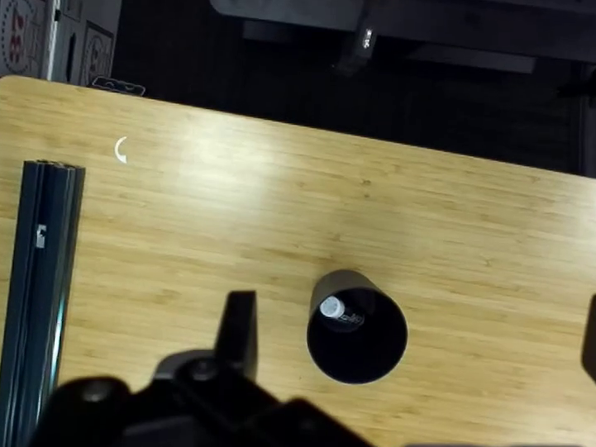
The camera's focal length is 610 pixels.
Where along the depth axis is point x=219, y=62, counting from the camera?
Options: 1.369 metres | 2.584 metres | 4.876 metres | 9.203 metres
1.369 metres
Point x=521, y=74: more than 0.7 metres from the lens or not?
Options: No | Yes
Yes
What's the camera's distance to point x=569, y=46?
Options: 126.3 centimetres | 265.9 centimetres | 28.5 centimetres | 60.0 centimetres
60.0 centimetres
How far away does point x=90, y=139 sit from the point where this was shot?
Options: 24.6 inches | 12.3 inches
24.6 inches
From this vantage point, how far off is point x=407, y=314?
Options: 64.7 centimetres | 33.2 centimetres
64.7 centimetres
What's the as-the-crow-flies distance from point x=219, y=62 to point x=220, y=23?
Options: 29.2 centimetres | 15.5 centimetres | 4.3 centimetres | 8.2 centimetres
8.2 centimetres
